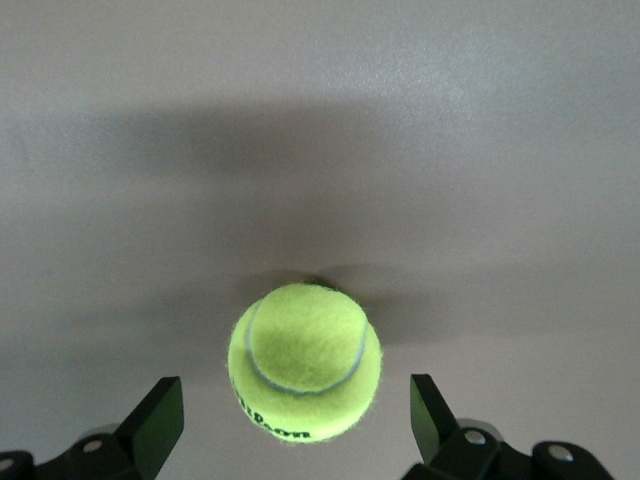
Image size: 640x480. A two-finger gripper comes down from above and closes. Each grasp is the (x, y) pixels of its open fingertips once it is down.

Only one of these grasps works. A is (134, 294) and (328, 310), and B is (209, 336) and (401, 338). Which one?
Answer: B

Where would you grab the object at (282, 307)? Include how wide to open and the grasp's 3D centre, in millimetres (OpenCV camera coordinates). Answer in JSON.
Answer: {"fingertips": [[208, 336], [400, 359]], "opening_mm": 87, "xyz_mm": [-8, 48, 173]}

